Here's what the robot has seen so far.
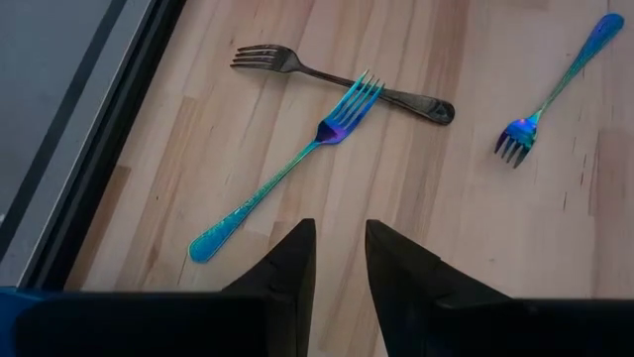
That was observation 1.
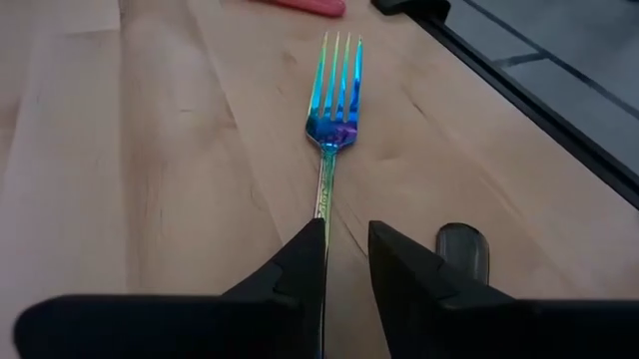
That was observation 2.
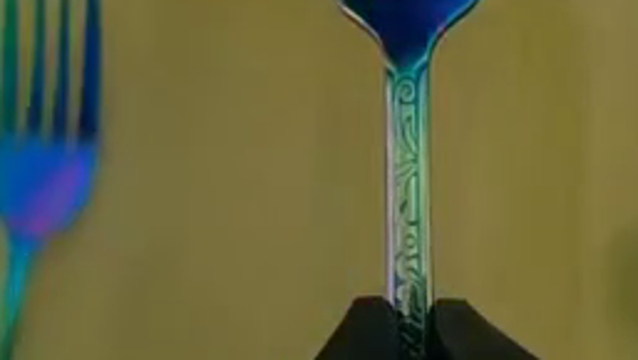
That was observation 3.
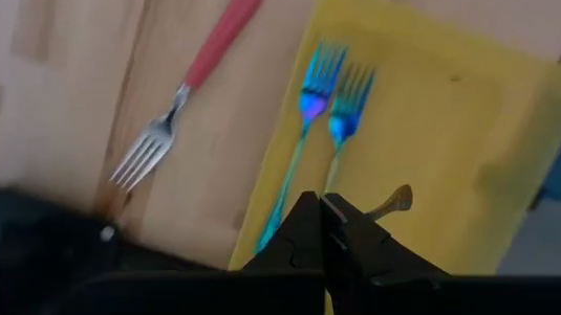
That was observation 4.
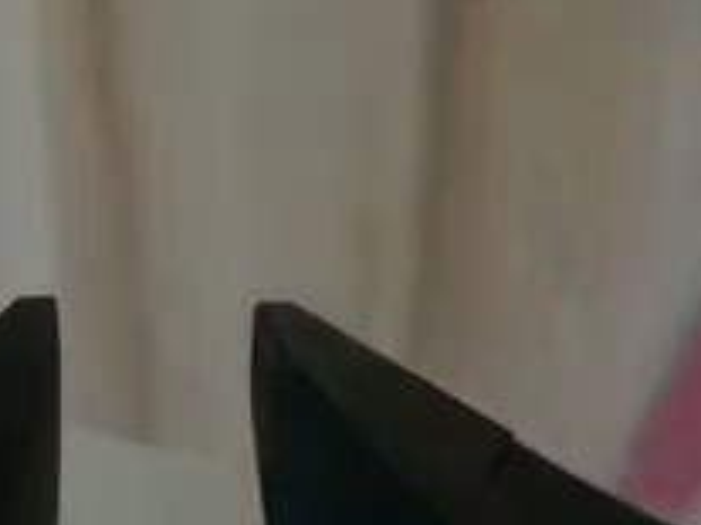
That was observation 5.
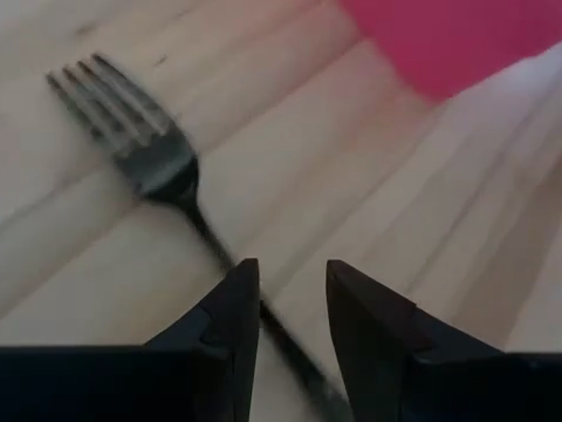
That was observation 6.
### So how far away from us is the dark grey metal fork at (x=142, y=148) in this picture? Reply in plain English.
Maybe 11.8cm.

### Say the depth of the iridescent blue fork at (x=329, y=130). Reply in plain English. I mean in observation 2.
Roughly 13.8cm.

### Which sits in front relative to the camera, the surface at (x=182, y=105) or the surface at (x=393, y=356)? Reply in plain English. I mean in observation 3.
the surface at (x=393, y=356)

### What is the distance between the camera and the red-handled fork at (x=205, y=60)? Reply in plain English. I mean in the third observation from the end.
About 27.6cm from the camera.

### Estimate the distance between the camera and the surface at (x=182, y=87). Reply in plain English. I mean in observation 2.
15.7cm or so.

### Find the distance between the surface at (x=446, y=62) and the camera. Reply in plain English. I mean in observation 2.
I'd estimate 18.8cm.

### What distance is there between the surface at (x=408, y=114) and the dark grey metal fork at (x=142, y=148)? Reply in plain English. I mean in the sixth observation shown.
Approximately 12.3cm.

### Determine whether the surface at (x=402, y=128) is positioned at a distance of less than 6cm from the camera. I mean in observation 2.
No.

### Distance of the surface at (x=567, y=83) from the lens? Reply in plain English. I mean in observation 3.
Somewhere near 23.3cm.

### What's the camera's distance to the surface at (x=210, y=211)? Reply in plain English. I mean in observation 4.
The depth is 31.4cm.

